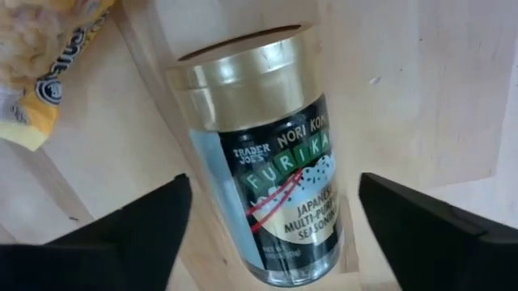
The arm nudges the yellow packet @ [29, 111] directly toward the can @ [245, 83]. In which image direction does the yellow packet @ [29, 111] move, left or right?
right

Rebuilding this photo as paper cutout layers, should the can @ [245, 83] be placed in front of the yellow packet @ [29, 111]?
yes

In a horizontally flipped copy of this image, which side of the yellow packet @ [29, 111] would the can @ [245, 83] be on, right or left?
left

